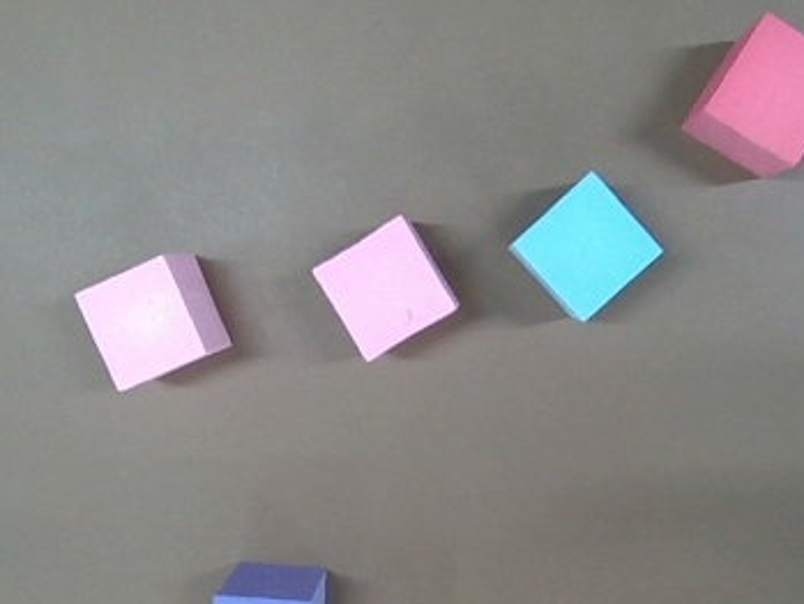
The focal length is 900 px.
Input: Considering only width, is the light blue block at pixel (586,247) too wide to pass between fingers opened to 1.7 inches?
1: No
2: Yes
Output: 2
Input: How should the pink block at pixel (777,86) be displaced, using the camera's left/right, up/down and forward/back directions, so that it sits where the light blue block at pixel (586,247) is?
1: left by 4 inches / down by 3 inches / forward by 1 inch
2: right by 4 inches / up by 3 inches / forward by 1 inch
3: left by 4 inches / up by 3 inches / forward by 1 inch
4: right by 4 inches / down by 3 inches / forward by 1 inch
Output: 1
